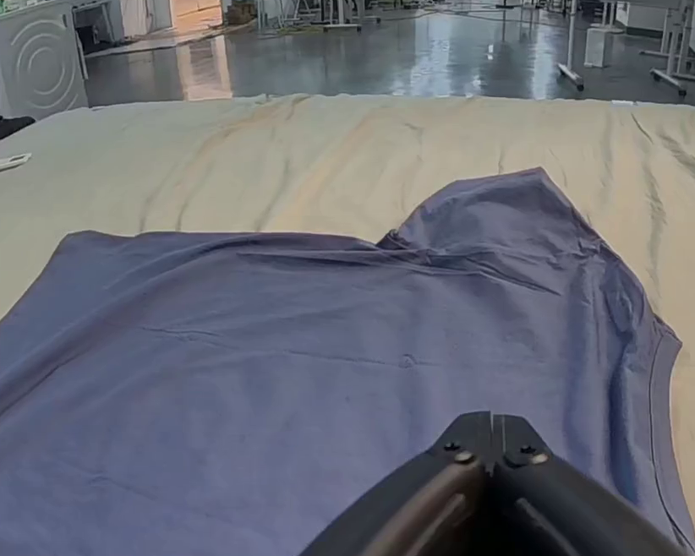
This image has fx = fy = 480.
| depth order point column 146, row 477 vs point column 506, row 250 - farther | point column 506, row 250 |
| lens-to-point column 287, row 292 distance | 47 centimeters |
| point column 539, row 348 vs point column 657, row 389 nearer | point column 657, row 389 |
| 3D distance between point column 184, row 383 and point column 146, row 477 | 9 centimeters |
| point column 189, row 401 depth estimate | 37 centimeters |
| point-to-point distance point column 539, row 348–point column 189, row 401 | 28 centimeters |
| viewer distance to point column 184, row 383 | 38 centimeters |
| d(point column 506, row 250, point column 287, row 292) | 21 centimeters |
